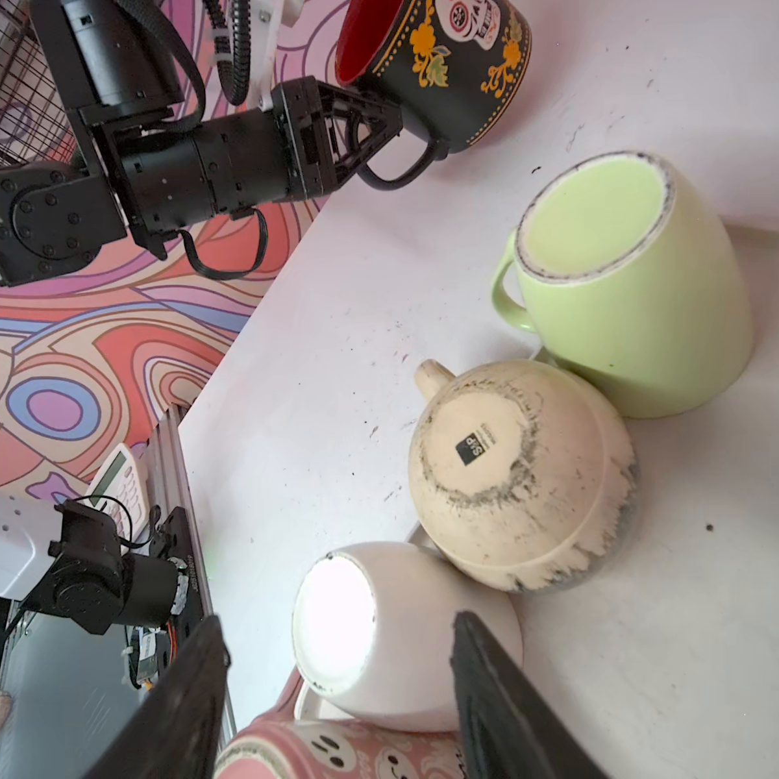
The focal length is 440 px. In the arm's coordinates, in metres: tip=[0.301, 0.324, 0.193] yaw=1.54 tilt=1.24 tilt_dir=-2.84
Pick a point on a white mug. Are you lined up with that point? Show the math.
White mug: pixel (380, 633)
Going straight down, the gripper lands at: (588, 685)
Error right in the picture ≈ -0.043 m
Error up in the picture ≈ 0.014 m
Picture right, in the arm's axes = (cos(yaw), sin(yaw)) = (cos(1.54), sin(1.54)) = (0.031, 1.000)
Picture up, in the arm's axes = (-sin(yaw), cos(yaw)) = (-1.000, 0.031)
Move = error right * picture right + error up * picture up = -0.043 * (0.031, 1.000) + 0.014 * (-1.000, 0.031) = (-0.015, -0.043) m
New position = tip + move = (0.301, 0.324) + (-0.015, -0.043) = (0.286, 0.281) m
Length of the move = sqrt((-0.015)^2 + (-0.043)^2) = 0.046 m
Lined up (within 0.02 m)? 0.046 >= 0.02, so no
